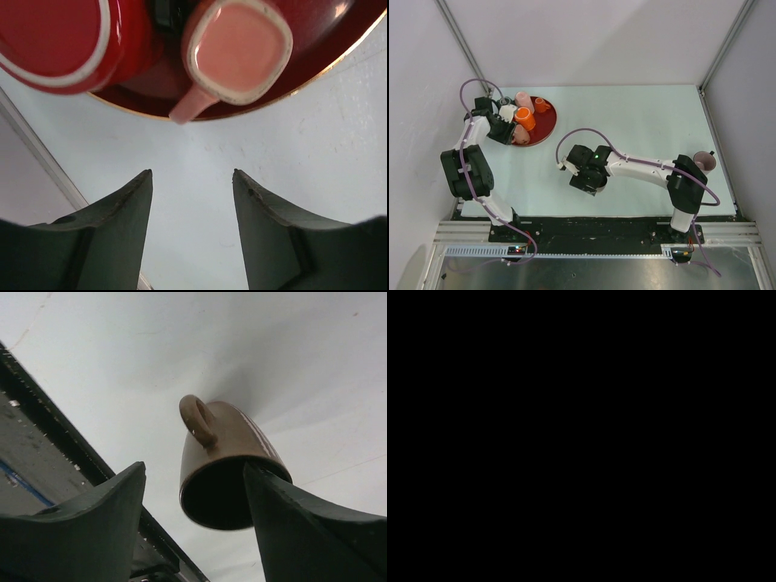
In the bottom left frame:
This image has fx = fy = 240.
Distance between end-effector fingertips and the brown mug near (227, 467)?
1: 3 inches
2: 2 inches
2
